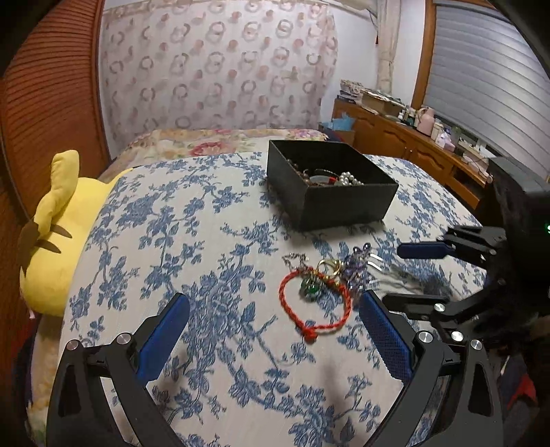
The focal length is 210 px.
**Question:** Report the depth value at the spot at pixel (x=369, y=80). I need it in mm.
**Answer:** 1716 mm

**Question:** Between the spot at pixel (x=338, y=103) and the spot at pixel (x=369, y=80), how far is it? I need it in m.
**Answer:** 0.503 m

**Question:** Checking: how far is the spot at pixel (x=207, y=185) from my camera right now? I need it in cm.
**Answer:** 27.4 cm

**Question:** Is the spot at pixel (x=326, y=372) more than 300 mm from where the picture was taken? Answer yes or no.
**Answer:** no

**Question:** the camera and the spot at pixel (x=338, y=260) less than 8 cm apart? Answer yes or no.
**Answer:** no

